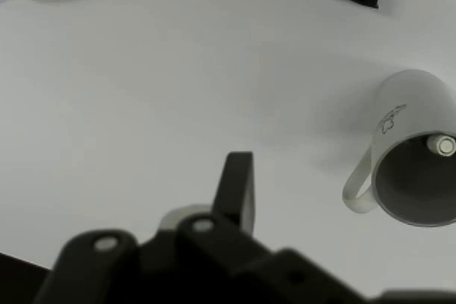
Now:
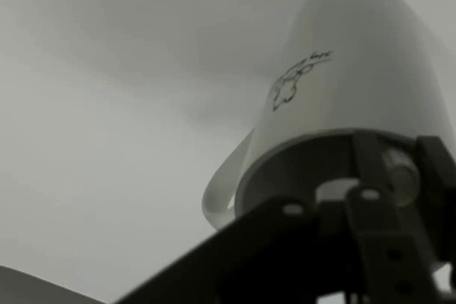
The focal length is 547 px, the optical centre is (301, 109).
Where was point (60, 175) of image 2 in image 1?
hidden
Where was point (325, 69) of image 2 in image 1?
[405, 112]
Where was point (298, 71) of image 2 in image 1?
[391, 115]
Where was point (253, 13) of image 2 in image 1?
[350, 95]
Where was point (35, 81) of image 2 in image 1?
[220, 154]
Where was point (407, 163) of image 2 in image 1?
[453, 142]
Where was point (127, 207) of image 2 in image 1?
[272, 236]
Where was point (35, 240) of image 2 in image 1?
hidden
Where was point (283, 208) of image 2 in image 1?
on the gripper
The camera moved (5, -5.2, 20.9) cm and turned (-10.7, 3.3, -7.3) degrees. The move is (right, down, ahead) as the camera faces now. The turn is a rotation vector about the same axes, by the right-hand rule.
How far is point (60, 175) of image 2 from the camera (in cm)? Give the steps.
In image 1: hidden, so can't triangulate
Estimated depth ~ 38.3 cm
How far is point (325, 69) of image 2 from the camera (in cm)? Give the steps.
In image 1: (405, 112)
Lens distortion: small
Corrected for the turn = (405, 112) rotated by (10.7, -3.3, 7.3) degrees = (379, 21)
Disparity in x = 379 - 325 = 54 px
Pixels from centre = 379 - 301 = 78 px
Depth = (focal length * move right - pixels from centre * move ahead) / disparity = (547 * 5 - 78 * 20.9) / 54 = (2735 - 1630.2) / 54 = 1104.8 / 54 = 20.5 cm
